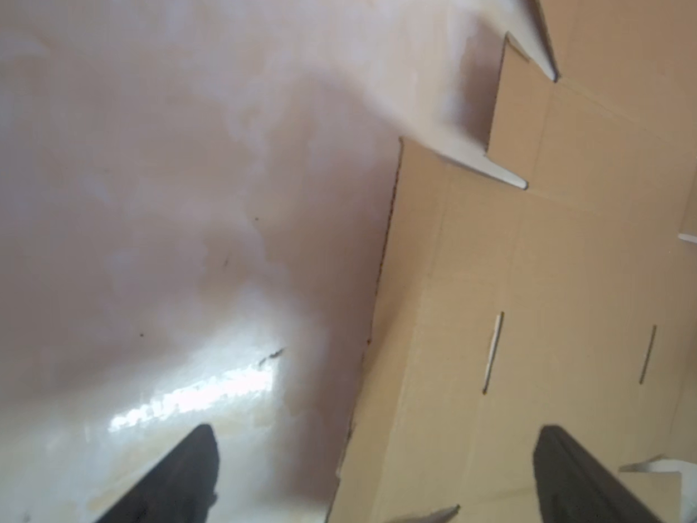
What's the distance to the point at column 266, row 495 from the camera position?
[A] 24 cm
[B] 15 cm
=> B
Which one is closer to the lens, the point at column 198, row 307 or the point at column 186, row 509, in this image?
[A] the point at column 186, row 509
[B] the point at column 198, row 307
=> A
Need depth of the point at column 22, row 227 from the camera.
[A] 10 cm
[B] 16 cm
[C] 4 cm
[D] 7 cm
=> A
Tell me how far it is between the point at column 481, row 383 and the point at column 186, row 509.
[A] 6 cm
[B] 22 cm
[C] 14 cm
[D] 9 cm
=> C
